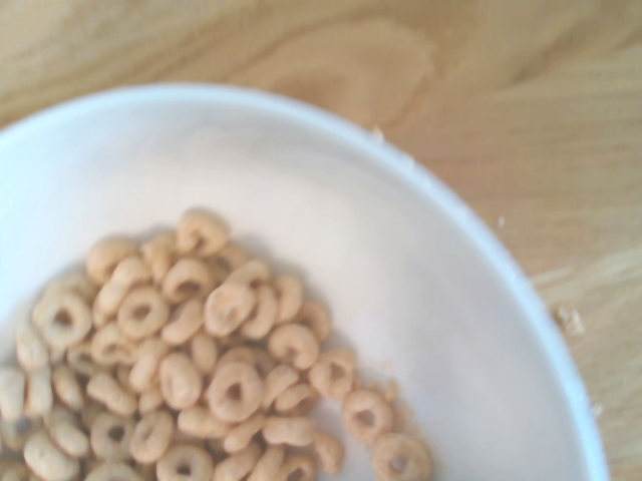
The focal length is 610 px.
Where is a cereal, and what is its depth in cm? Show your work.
Pixel: (201, 352)
Endpoints: (204, 335), (204, 373)
Span in pixels = 373 - 335 = 38 px
True span ≈ 1.0 cm
Depth = focal length × true span / span in pixels = 610 × 1.0 / 38 = 16.1 cm
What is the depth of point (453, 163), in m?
0.17
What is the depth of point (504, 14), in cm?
16.7
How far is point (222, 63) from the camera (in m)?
0.18
